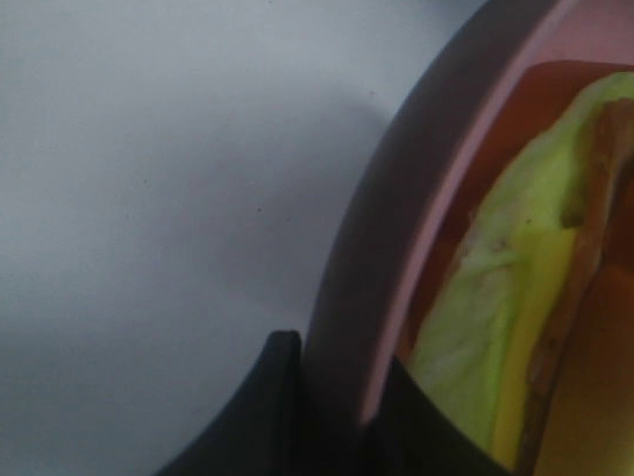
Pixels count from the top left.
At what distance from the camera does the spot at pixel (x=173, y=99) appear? 22.9 cm
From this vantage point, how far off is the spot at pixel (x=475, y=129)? 8.2 cm
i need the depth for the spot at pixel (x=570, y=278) 11.9 cm
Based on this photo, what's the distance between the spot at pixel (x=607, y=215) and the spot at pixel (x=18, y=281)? 19.0 cm
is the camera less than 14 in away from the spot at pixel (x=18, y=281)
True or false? true
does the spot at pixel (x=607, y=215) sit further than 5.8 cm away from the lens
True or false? true
